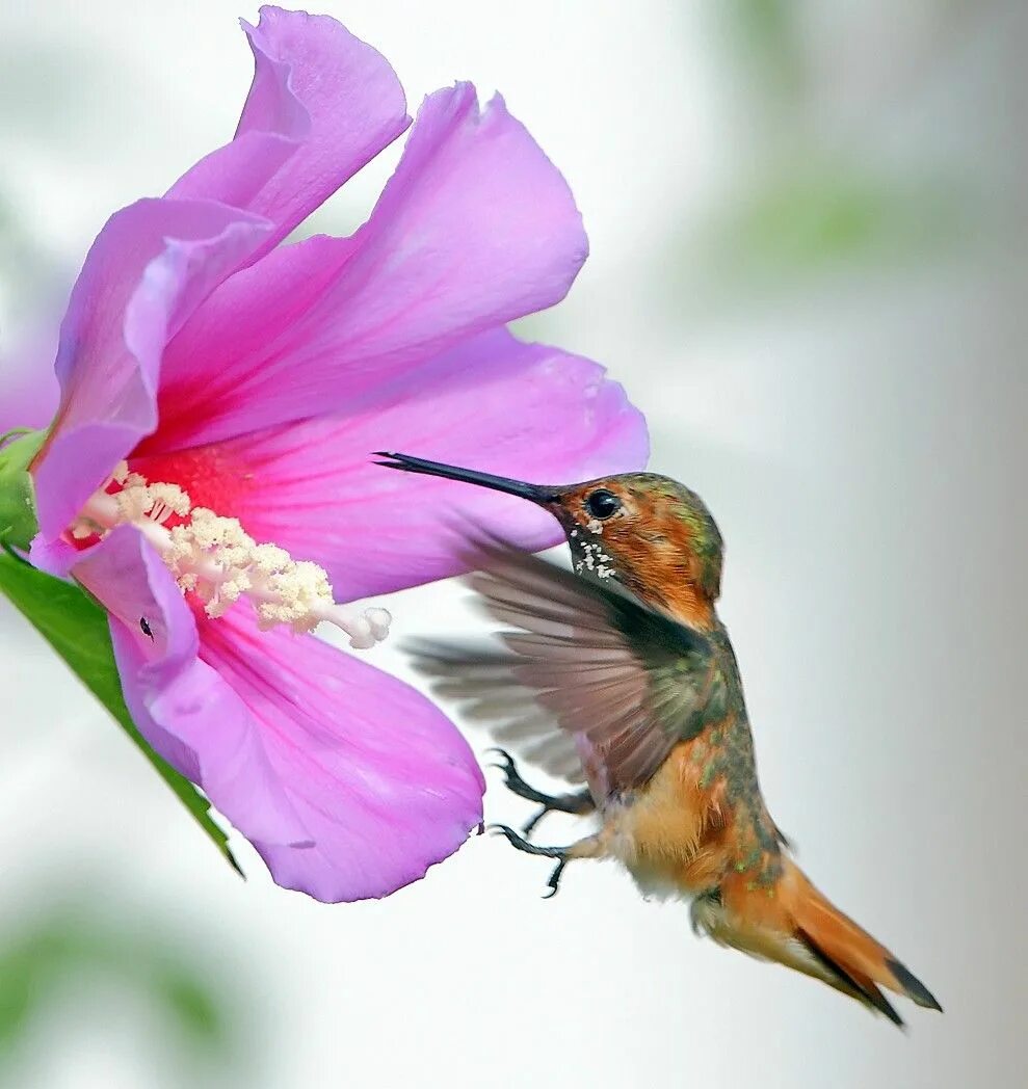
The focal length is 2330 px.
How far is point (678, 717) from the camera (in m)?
0.234
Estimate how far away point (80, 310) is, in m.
0.177
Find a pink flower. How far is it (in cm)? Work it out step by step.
Location: (293, 432)
Endpoints: (280, 883), (365, 47)
Apparent size = √((365 - 280)² + (883 - 47)²) = 840 px
True size ≈ 7.0 cm
Distance = focal length · true size / apparent size = 2330 · 7.0 / 840 = 19.4 cm
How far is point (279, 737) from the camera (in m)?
0.190
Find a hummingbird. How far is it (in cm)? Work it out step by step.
Location: (647, 718)
Endpoints: (451, 466), (895, 1023)
Apparent size = √((895 - 451)² + (1023 - 466)²) = 712 px
True size ≈ 7.0 cm
Distance = focal length · true size / apparent size = 2330 · 7.0 / 712 = 22.9 cm
